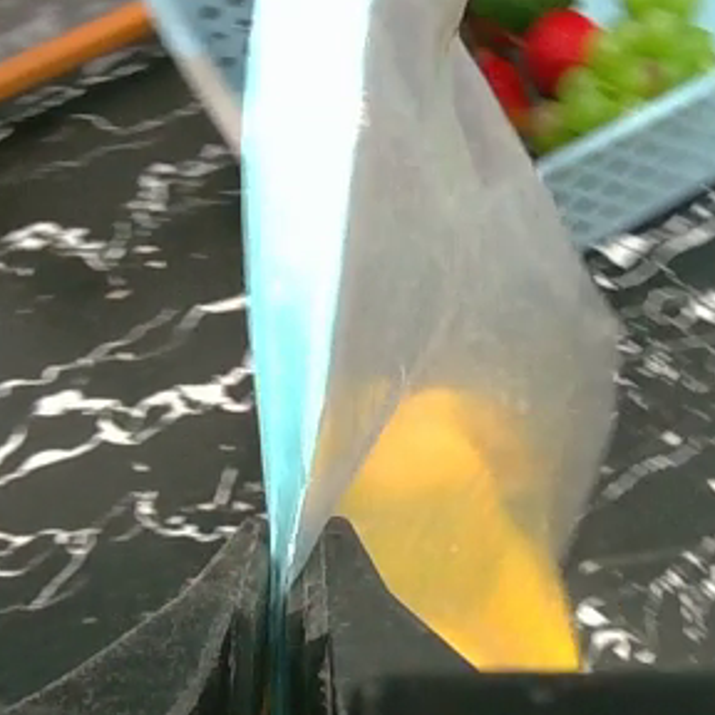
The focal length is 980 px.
> From this view, does the fruit located at (557, 40) appear narrower than 6 centimetres?
(A) Yes
(B) No
A
> If we moved the fruit located at (557, 40) instead of the camera, which way sideways would it need to go to be horizontally centred in the photo?
(A) left
(B) right
A
